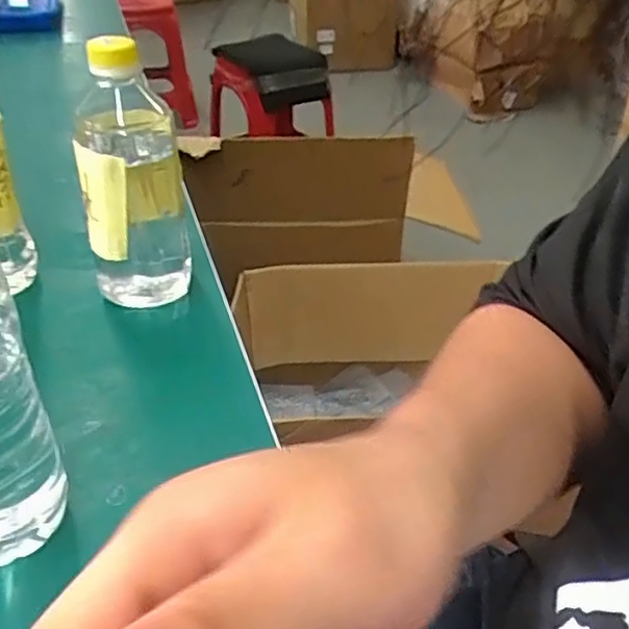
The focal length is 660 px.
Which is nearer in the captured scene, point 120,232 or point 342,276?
point 120,232

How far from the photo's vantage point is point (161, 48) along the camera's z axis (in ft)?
7.342

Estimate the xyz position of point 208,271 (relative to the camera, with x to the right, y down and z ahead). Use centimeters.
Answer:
(-8.4, -3.4, 52.5)

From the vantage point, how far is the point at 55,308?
19.12 inches

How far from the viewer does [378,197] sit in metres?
1.298

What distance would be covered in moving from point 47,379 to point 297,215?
847mm

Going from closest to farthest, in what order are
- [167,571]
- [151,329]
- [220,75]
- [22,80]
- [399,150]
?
1. [167,571]
2. [151,329]
3. [22,80]
4. [399,150]
5. [220,75]

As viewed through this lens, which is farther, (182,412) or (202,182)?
(202,182)

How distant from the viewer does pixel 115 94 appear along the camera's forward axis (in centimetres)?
42.3

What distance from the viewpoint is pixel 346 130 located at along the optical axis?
287.7 cm

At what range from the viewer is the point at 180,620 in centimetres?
13.7

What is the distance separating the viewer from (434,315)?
3.787 ft

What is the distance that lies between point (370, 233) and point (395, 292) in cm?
17.1

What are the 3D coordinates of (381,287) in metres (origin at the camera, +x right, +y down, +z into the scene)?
(0.115, -0.045, 1.134)

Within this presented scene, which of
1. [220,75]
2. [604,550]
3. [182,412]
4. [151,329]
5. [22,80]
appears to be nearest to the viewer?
[604,550]

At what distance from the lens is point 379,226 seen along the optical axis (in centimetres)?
125.8

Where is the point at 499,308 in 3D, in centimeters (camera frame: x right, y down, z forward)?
(10.4, -0.3, 37.2)

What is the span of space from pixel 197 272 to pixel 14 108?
0.431m

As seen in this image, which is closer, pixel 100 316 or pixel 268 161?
pixel 100 316

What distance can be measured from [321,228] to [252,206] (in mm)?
142

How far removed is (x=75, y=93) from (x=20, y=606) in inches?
24.94

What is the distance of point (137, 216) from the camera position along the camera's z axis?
466 mm

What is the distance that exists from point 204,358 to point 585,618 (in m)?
0.281
